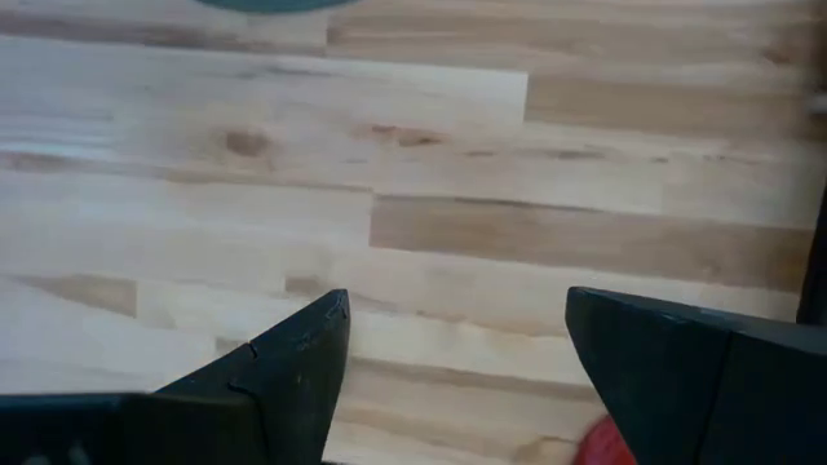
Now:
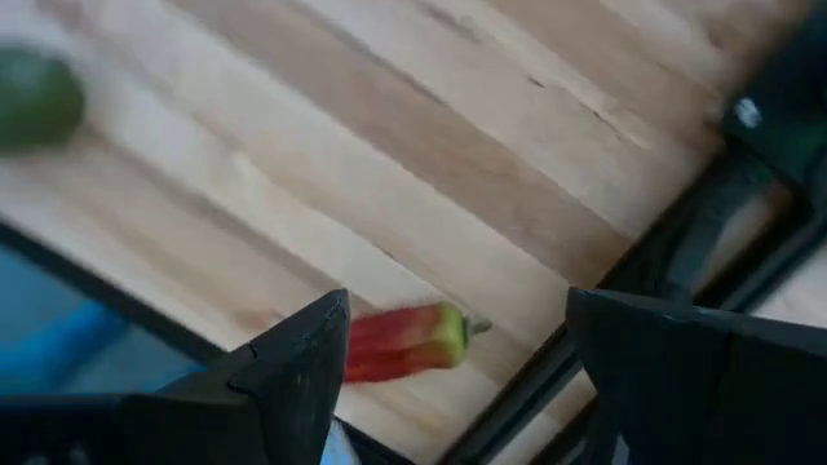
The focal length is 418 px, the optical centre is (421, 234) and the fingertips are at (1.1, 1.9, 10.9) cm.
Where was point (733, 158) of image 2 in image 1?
out of view
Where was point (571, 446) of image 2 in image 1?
out of view
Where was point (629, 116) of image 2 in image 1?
[750, 144]
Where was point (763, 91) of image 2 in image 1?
out of view
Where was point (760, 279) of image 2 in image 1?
out of view
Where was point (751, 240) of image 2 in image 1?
out of view
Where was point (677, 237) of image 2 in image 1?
out of view
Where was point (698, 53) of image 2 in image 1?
[775, 76]
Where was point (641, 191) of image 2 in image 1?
[793, 191]
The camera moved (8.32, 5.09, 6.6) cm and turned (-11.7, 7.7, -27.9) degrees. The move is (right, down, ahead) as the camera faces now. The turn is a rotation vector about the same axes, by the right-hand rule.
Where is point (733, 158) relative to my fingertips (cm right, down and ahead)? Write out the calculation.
Same point in image 1: out of view, so can't triangulate
Depth: about 22.6 cm
Right of the camera: about 17.1 cm
Down from the camera: about -4.2 cm
Offset = (right, down, depth) - fingertips = (17.1, -4.2, 22.6) - (1.1, 1.9, 10.9) = (16.0, -6.1, 11.7) cm
If I closed now, would that point be between the fingertips? no
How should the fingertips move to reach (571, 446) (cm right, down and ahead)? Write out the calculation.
Same point in image 1: out of view, so can't triangulate
Depth: about 28.9 cm
Right of the camera: about 10.5 cm
Down from the camera: about 14.8 cm
Offset = (right, down, depth) - fingertips = (10.5, 14.8, 28.9) - (1.1, 1.9, 10.9) = (9.4, 12.9, 18.0) cm
If I closed now, would that point be between the fingertips? no
